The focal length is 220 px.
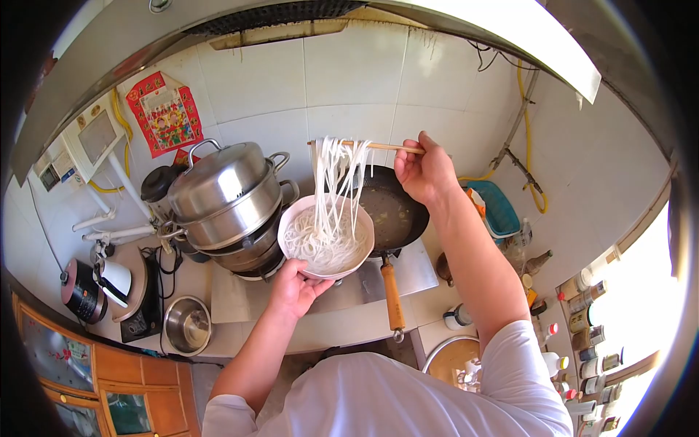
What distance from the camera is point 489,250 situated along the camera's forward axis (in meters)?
0.279

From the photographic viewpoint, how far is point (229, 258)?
1.764 feet

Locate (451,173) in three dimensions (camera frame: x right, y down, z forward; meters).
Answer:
(0.162, -0.082, 0.304)

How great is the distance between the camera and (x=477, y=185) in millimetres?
953

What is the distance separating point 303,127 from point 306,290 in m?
0.520

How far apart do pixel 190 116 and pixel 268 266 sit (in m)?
0.557

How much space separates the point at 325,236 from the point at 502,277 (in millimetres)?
340

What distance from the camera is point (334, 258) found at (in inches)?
17.77

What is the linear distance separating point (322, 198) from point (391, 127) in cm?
49.1

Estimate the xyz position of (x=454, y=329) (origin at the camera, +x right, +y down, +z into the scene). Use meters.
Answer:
(0.404, 0.372, 0.682)

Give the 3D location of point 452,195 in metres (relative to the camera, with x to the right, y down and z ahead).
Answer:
(0.160, -0.047, 0.301)

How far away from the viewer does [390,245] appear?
2.112 feet

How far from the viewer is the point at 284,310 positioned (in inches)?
14.24

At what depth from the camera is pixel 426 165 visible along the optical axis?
0.324m

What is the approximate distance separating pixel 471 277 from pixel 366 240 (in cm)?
24.3

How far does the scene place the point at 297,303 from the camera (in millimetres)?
386

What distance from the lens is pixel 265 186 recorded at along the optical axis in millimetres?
456
